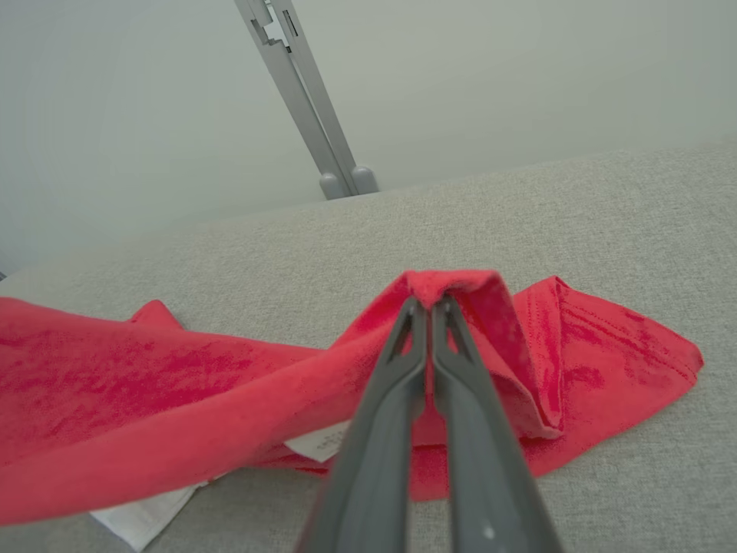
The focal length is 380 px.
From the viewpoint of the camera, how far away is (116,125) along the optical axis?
739 millimetres

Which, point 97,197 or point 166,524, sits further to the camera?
point 97,197

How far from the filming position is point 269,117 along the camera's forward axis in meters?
0.68

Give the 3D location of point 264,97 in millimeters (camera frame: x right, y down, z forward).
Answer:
(-173, -300, 659)

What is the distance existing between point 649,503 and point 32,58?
96.9cm

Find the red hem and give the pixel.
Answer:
(445, 285)

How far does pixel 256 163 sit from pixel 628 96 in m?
0.66

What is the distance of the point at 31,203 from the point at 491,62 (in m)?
1.02

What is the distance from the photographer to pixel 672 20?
0.47 meters

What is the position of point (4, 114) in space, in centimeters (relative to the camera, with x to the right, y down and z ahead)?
(-67.2, -30.1, 74.9)

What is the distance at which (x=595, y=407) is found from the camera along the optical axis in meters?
0.18

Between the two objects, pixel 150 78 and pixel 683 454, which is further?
pixel 150 78

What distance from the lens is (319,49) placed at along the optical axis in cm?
58.9

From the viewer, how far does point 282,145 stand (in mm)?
719

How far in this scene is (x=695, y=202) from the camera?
0.26m

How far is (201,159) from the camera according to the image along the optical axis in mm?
769

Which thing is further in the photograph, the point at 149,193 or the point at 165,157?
the point at 149,193

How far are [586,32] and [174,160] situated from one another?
2.457 ft
